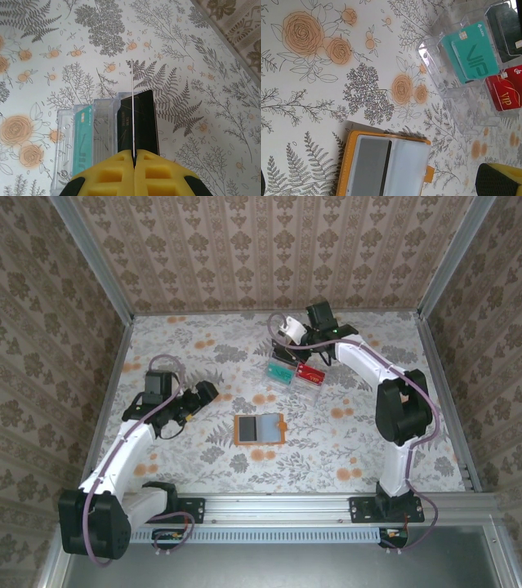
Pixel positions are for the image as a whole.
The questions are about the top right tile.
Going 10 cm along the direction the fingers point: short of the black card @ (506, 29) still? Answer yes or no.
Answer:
Yes.
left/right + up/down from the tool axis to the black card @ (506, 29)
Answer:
Right 19.0 cm / up 2.3 cm.
